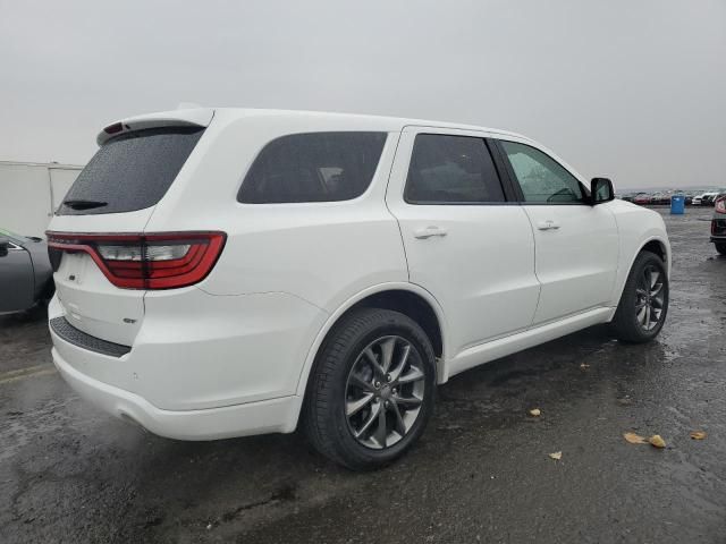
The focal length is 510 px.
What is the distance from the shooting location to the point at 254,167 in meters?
2.20

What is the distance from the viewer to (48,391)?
12.7 feet

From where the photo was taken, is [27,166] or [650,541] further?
[27,166]

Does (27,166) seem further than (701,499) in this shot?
Yes

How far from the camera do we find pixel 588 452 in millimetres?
2658

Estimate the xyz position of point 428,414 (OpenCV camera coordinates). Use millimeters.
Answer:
(353, 770, 2732)

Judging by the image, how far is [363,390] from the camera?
2.48 meters

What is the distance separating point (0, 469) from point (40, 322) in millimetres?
4067

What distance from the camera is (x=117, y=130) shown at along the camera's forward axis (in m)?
2.58

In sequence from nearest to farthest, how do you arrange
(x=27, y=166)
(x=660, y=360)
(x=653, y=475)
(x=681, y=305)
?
(x=653, y=475)
(x=660, y=360)
(x=681, y=305)
(x=27, y=166)

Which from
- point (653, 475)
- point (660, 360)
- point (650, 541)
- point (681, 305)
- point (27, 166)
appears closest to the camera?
point (650, 541)

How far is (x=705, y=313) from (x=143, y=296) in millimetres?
5846

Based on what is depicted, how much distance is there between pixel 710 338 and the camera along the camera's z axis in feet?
15.1

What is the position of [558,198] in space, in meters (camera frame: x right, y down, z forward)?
(1.41, -0.53, 3.65)

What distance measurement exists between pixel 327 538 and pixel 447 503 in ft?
1.86

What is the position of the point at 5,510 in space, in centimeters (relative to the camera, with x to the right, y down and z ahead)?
(-165, 110, 233)

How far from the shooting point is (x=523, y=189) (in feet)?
11.2

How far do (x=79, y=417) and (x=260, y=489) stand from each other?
5.44 ft

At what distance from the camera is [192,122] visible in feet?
7.22

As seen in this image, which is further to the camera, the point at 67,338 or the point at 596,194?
the point at 596,194

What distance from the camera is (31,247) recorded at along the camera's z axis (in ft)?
19.7

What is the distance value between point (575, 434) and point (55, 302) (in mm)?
3040

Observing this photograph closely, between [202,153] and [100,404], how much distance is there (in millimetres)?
1188
